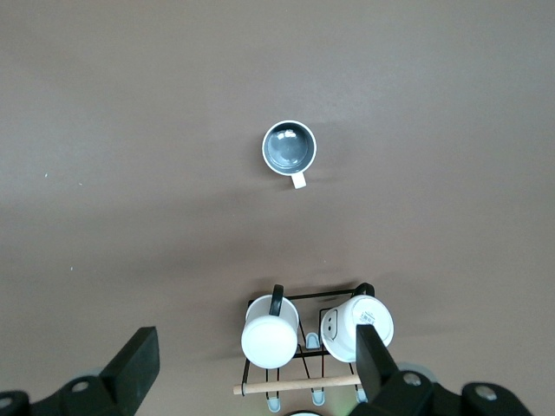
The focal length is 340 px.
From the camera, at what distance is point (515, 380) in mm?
682

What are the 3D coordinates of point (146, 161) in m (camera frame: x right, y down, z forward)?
(-0.242, -0.087, 0.607)

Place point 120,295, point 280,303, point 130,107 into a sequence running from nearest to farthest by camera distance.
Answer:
point 280,303
point 130,107
point 120,295

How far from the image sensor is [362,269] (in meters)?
0.640

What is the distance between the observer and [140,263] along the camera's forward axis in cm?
64.9

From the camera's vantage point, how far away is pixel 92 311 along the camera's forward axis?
0.673 meters

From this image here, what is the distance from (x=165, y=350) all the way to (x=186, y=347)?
46 mm

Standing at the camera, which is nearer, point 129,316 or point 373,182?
point 373,182

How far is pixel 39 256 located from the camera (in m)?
0.651

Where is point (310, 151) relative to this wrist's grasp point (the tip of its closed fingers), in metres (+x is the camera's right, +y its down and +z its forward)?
(0.062, -0.154, 0.383)

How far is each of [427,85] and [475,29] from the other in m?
0.114

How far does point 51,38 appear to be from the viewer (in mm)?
566

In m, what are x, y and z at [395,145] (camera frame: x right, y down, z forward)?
(0.205, -0.113, 0.590)

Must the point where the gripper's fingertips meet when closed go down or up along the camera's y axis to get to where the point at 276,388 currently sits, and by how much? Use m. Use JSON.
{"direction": "down", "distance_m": 0.213}

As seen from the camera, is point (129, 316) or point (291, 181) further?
point (129, 316)

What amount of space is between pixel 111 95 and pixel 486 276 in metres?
0.766

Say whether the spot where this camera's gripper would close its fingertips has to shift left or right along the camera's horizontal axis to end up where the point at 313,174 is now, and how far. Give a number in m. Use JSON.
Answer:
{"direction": "right", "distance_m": 0.071}

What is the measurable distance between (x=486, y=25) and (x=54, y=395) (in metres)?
0.701

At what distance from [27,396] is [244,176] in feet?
1.705

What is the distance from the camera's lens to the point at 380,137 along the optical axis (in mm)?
588

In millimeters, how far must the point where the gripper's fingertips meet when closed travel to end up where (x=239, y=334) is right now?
553

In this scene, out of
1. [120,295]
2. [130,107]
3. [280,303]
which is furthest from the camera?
[120,295]

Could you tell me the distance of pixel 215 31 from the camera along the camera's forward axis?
55.8 cm

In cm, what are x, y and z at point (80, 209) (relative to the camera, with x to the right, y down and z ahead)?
(-37.6, 0.0, 62.8)

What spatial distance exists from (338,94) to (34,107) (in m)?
0.539

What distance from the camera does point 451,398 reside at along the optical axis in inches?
4.01
